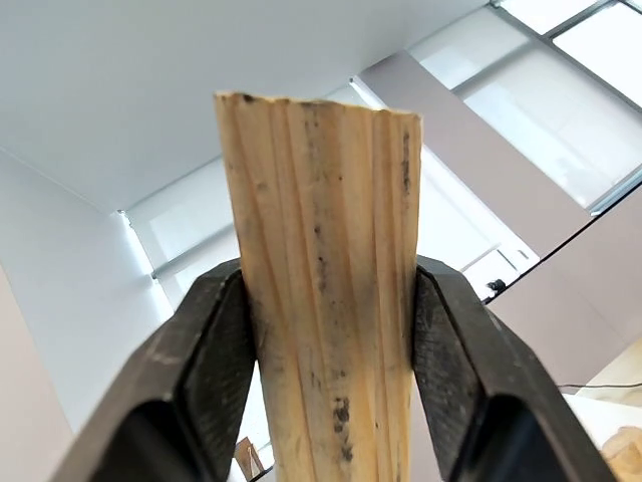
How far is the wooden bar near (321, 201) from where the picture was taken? approx. 0.070 metres
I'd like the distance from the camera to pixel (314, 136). approx. 0.068 metres
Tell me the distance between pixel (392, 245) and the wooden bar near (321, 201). approx. 0.021 metres
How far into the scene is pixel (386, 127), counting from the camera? approx. 0.072 metres
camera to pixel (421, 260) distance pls approx. 0.084 metres
